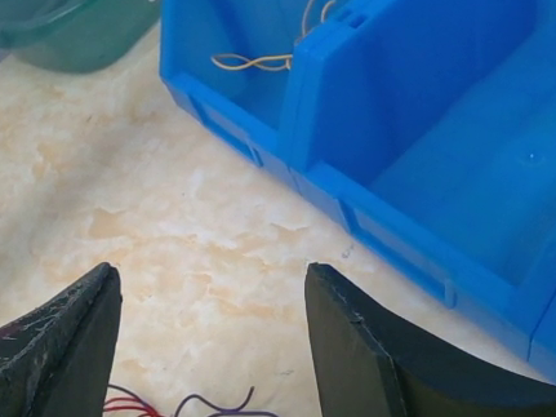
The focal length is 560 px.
**The blue three-compartment bin at pixel x=516, y=115 — depth, in cm? Reply in plain English.**
It's about 35.1 cm away.

**By how much, and which way, is the blue three-compartment bin at pixel x=516, y=115 off to the side of the gripper, in cm? Reply in plain English.**
18.6 cm to the right, approximately.

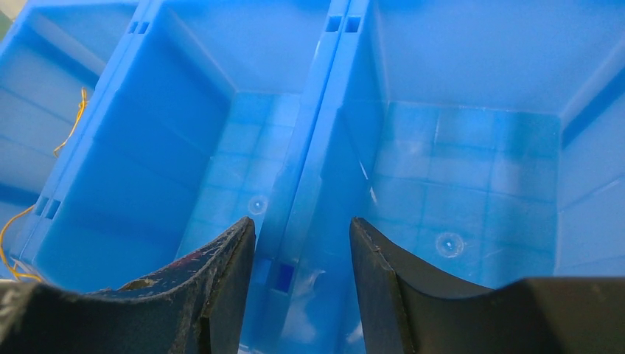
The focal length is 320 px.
**The blue three-compartment bin at pixel x=419, y=116 — depth, in cm? Reply in plain English.**
It's about 25.8 cm away.

**By how much, and which way, is the blue three-compartment bin at pixel x=419, y=116 off to the side of the gripper, in cm? Reply in plain English.**
9.1 cm to the right, approximately.

